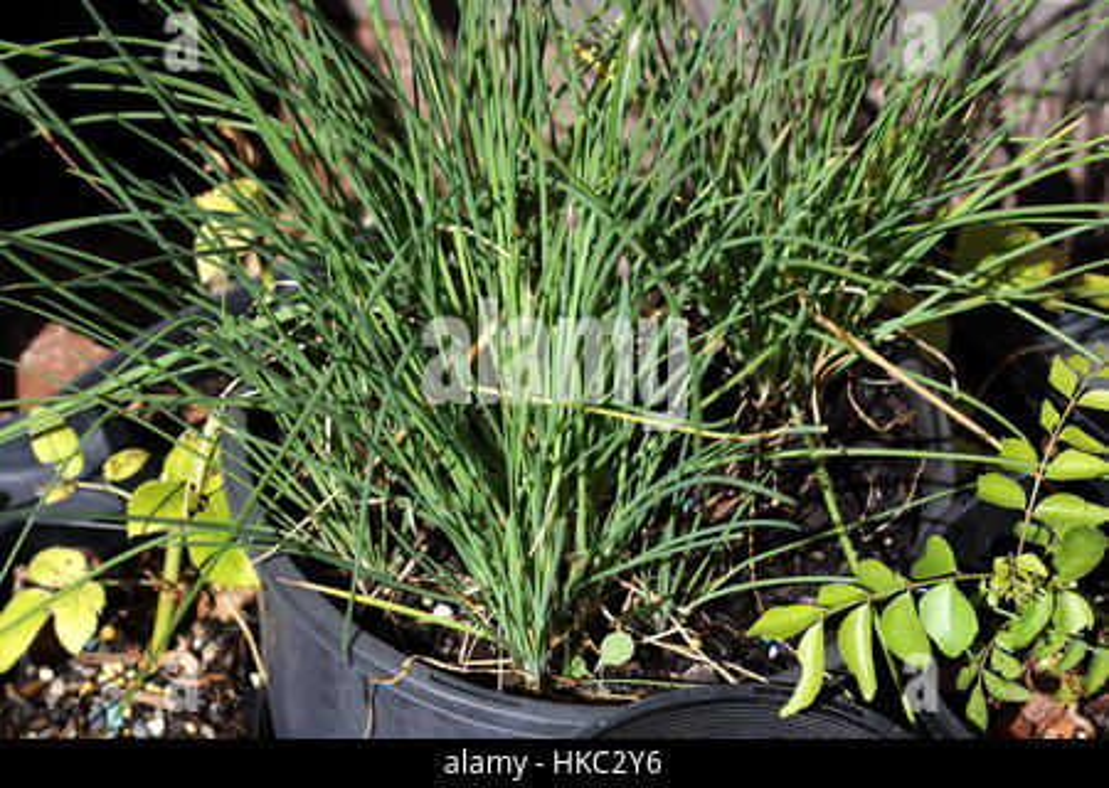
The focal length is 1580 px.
Input: Distance from the plastic nursery pot at column 405, row 685 to the yellow-green leaf at column 807, row 671?
Options: 9.8 inches | 6.9 inches
Output: 6.9 inches
Input: Let me know the depth of the plastic nursery pot at column 405, row 685.
Options: 51.2 inches | 26.6 inches
Output: 26.6 inches
Input: length the plastic nursery pot at column 405, row 685 please
Options: 12.0 inches | 6.7 inches
Output: 12.0 inches
Input: How long is the yellow-green leaf at column 807, row 671 in reality?
Options: 1.5 inches | 5.4 inches | 2.8 inches
Output: 1.5 inches
